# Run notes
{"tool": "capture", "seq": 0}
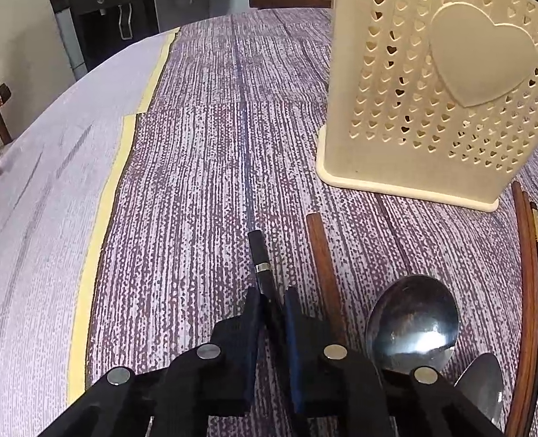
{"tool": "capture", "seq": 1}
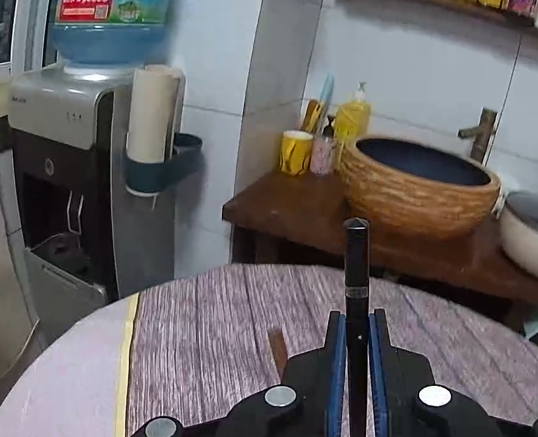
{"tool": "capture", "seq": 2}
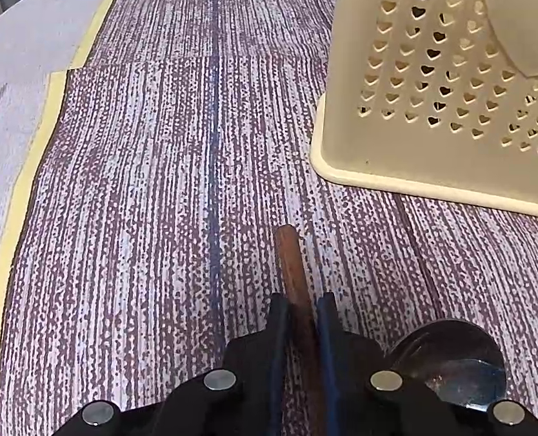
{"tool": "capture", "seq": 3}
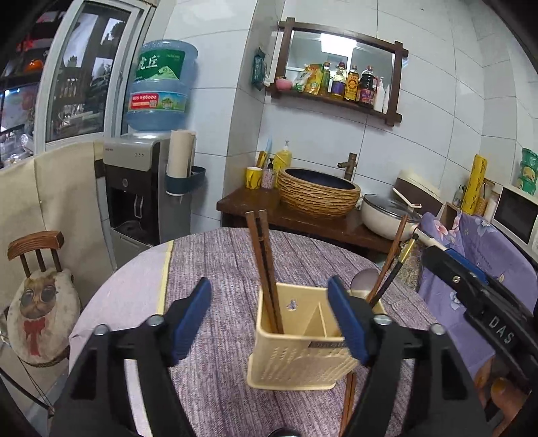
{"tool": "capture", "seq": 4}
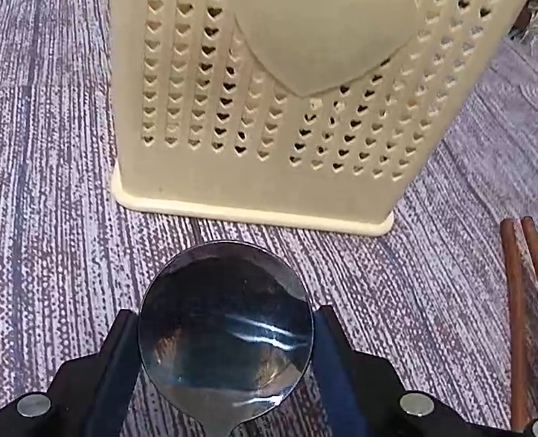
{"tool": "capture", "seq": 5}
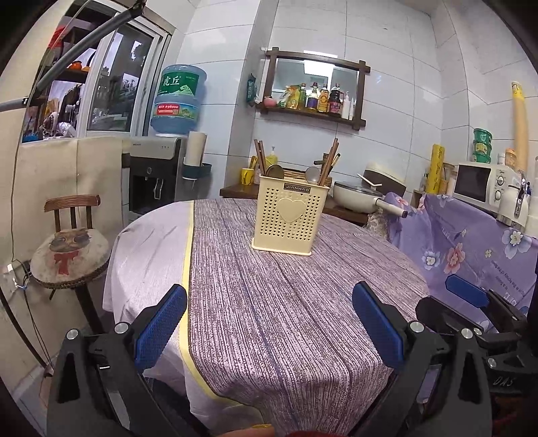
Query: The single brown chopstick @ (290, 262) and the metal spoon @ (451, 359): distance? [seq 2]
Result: Just about 6.4 centimeters.
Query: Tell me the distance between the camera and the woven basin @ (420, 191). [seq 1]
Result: About 69.2 centimeters from the camera.
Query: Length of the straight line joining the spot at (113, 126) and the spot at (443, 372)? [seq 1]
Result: That's roughly 66.1 centimeters.
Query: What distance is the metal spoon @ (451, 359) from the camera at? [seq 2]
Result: Approximately 9.7 centimeters.
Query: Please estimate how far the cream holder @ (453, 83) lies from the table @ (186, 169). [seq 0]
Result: Close to 15.7 centimeters.
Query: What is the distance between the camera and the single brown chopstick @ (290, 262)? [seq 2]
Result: Close to 13.8 centimeters.
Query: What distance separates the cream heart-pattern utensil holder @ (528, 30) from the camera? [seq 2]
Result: About 8.7 centimeters from the camera.
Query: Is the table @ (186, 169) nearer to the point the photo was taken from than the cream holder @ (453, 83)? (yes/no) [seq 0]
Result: no
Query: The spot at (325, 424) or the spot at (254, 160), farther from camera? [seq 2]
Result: The spot at (254, 160) is deeper.
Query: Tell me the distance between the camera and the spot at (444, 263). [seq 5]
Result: Estimated at 77.3 centimeters.
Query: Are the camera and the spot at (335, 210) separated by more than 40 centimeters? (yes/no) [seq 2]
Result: no
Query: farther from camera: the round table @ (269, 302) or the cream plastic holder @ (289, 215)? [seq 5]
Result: The cream plastic holder is deeper.
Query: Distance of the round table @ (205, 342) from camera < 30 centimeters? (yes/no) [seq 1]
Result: no
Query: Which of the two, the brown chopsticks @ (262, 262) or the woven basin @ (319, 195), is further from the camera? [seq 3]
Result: The woven basin is further.
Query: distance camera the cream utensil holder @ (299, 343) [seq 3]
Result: Around 15.7 centimeters.
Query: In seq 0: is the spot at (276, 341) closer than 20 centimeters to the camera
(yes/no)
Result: yes
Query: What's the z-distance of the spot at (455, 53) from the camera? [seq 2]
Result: 10.3 centimeters.
